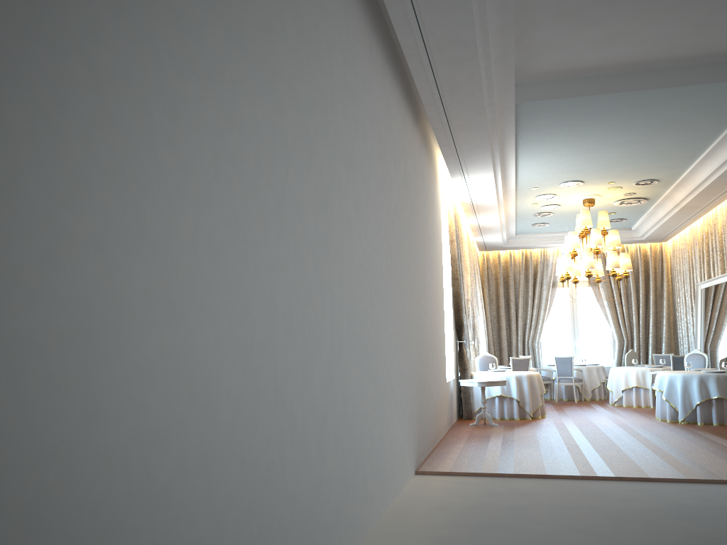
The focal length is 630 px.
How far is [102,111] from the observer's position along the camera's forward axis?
1796 mm

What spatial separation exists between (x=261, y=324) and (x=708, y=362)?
1155 cm

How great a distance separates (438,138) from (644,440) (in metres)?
5.06

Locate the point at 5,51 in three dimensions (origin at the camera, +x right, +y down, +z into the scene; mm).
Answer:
(-827, -511, 1454)

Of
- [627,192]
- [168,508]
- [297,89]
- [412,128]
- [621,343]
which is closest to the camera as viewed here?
[168,508]

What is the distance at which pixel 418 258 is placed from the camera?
775 centimetres

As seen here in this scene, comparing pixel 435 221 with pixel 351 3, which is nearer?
pixel 351 3

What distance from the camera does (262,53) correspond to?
3010 millimetres

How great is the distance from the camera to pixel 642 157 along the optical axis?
33.3 ft

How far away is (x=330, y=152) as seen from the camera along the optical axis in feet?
13.4

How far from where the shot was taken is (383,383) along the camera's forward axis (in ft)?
17.7

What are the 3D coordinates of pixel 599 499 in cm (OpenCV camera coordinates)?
(208, 200, 555)

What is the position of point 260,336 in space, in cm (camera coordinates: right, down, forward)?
(-46, 29, 284)

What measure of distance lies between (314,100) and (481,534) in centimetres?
326

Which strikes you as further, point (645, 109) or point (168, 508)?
point (645, 109)

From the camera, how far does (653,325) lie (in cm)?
1666

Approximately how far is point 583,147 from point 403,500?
6.36 metres

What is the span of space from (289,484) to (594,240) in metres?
10.4

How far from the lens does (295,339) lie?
3.29 meters

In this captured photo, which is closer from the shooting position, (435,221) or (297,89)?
(297,89)

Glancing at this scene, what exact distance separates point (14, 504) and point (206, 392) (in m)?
0.93

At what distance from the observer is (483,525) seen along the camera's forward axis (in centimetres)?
480

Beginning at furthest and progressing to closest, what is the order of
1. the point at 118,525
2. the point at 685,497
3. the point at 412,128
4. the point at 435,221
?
the point at 435,221
the point at 412,128
the point at 685,497
the point at 118,525
